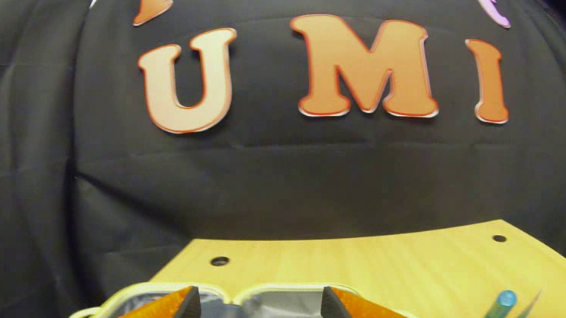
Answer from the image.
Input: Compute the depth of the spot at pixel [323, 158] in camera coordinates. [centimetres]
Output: I'd estimate 63.3cm.
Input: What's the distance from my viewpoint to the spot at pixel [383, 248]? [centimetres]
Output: Approximately 61.6cm.
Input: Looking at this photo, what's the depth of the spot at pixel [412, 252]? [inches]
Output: Roughly 22.5in.
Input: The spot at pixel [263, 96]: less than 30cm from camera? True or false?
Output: false
